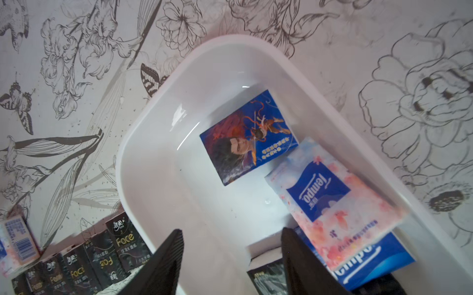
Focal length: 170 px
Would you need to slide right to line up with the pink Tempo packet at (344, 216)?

yes

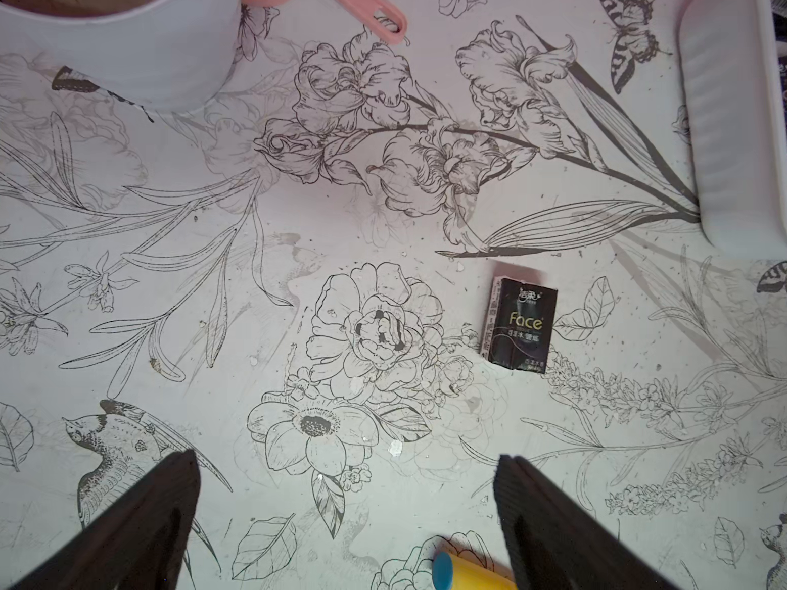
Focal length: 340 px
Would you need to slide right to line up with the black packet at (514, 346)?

yes

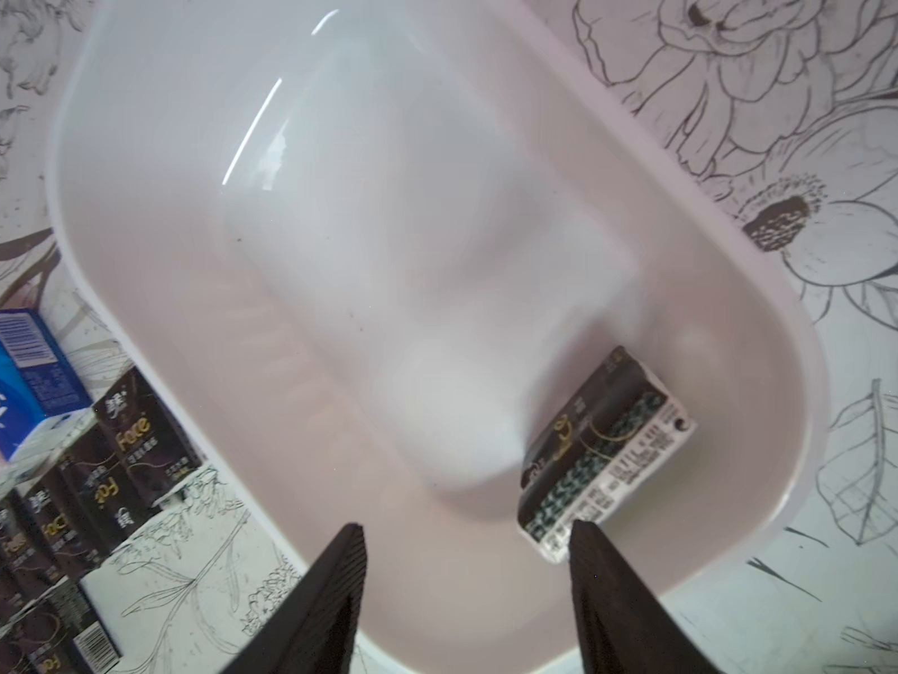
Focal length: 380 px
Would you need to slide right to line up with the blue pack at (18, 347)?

no

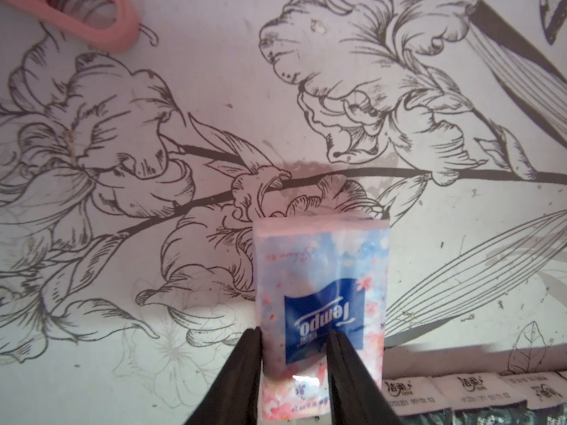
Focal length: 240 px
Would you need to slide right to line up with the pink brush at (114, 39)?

no

